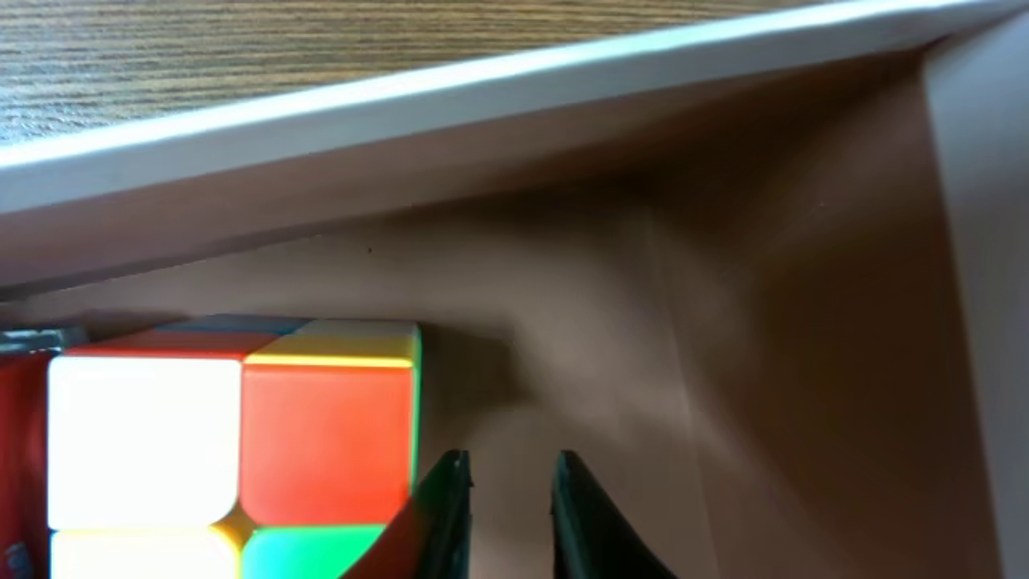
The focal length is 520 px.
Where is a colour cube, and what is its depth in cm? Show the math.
Location: (241, 415)
Edges: (49, 447), (417, 447)
Size in pixels = 417 − 49 = 368 px
True size ≈ 5.6 cm
Depth = focal length × true size ÷ size in pixels = 520 × 5.6 ÷ 368 = 7.9 cm
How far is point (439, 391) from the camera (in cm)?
13.0
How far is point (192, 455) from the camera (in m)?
0.082
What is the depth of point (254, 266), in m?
0.121
